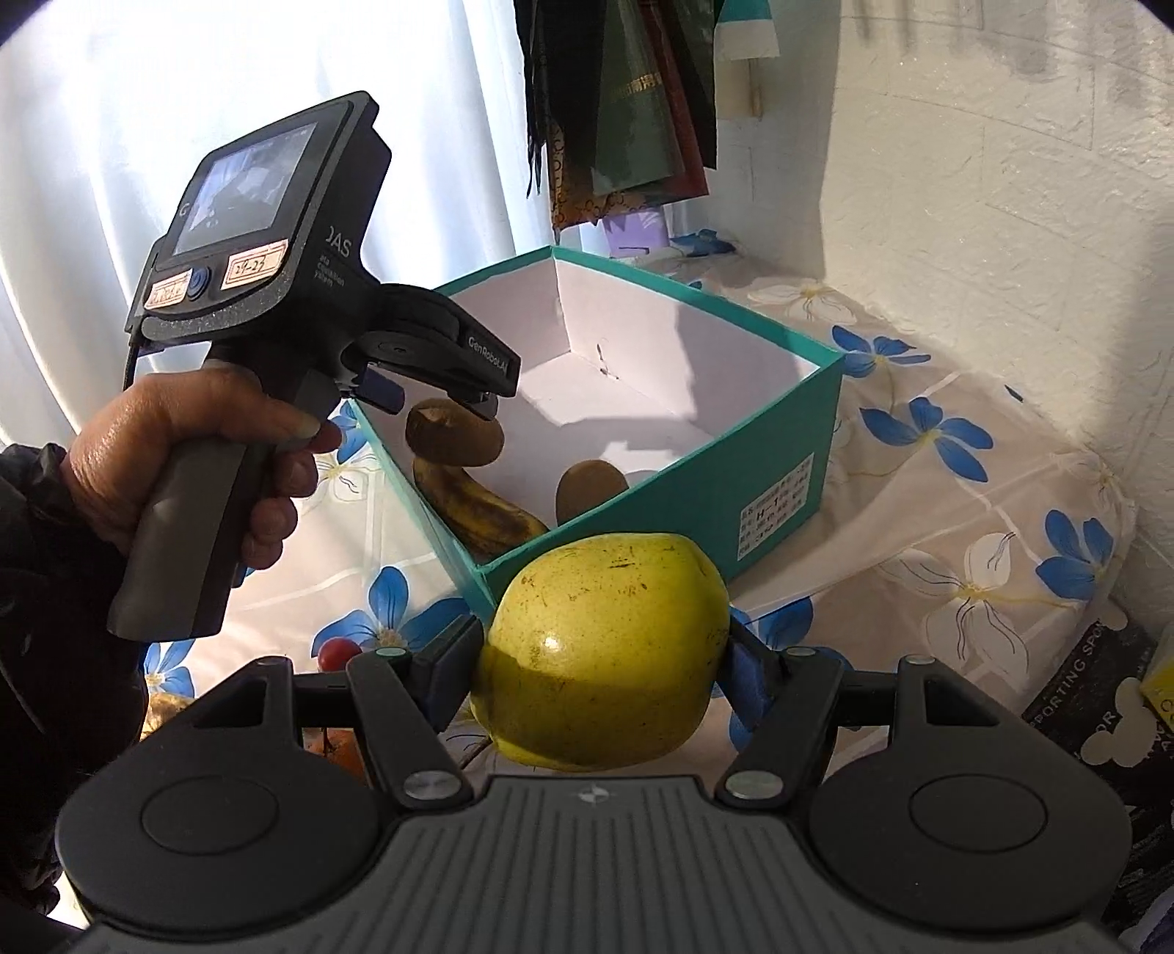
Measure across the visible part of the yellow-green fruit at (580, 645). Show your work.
Real span ~ 5.0 cm
Edge pixels: (490, 629), (716, 670)
Span in the image = sqrt((716 - 490)**2 + (670 - 629)**2) = 230 px
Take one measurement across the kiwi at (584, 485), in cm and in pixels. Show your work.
Real span ~ 4.2 cm
Edge pixels: (555, 501), (617, 469)
Span in the image = sqrt((617 - 555)**2 + (501 - 469)**2) = 70 px
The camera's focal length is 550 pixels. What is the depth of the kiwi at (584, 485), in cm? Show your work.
Depth = focal length * real span / span in the image = 550 * 4.2 / 70 = 33.0 cm
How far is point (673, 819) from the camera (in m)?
0.051
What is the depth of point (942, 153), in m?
0.326
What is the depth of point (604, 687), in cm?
10.2
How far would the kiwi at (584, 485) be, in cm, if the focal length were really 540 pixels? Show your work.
Depth = focal length * real span / span in the image = 540 * 4.2 / 70 = 32.4 cm
